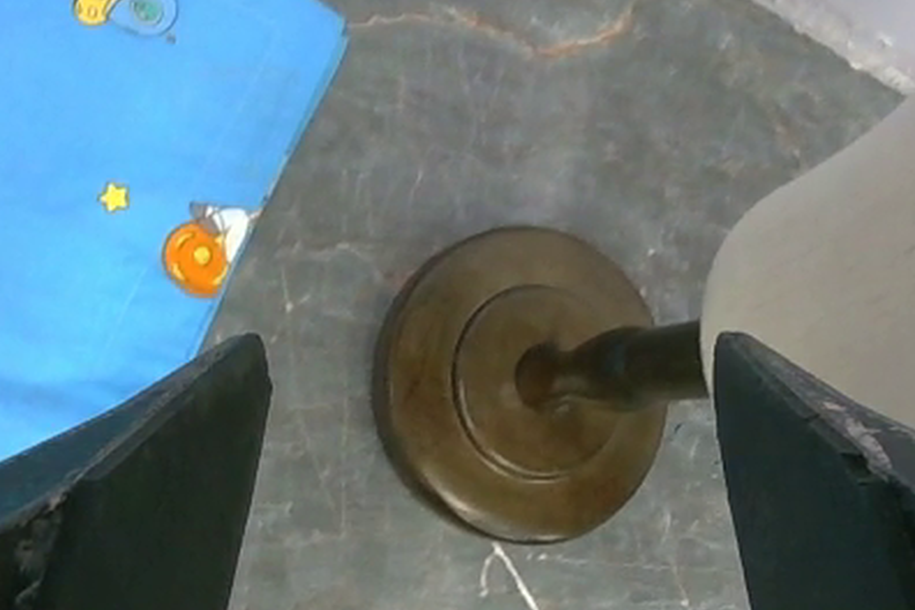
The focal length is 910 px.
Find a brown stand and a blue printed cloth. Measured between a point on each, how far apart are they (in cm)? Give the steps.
Brown stand: at (527, 373), depth ≈ 42.3 cm
Blue printed cloth: at (26, 139), depth ≈ 36.5 cm
Gap in the image plane ≈ 23.0 cm
Depth gap = 42.3 - 36.5 = 5.8 cm
Straight-line distance = √(gap in the image plane² + depth gap²) = √(23.0² + 5.8²) = 23.7 cm
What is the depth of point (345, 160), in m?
0.439
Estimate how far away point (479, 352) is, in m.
0.423
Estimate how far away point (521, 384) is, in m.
0.425
